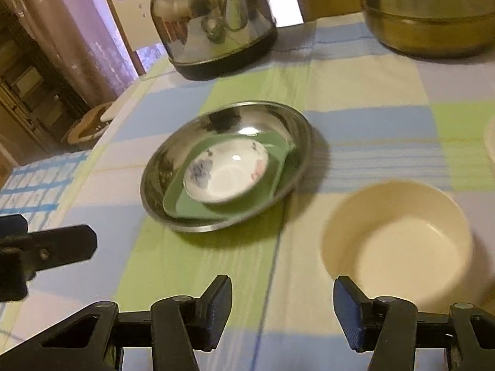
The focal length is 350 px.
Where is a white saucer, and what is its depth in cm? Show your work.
Location: (229, 167)
Edge pixels: (186, 191), (266, 150)
Size in the image = √((266 - 186)² + (191 - 150)²) = 90 px
Real size ≈ 10.3 cm
Depth = focal length · real size / size in the image = 350 · 10.3 / 90 = 40.1 cm
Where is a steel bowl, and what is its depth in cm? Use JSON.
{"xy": [248, 118], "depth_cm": 44.5}
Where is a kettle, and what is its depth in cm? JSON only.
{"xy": [213, 20], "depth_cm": 53.3}
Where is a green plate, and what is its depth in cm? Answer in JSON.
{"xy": [179, 206], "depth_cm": 40.2}
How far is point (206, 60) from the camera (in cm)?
58.4
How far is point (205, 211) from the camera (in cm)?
38.6
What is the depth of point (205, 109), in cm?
54.4
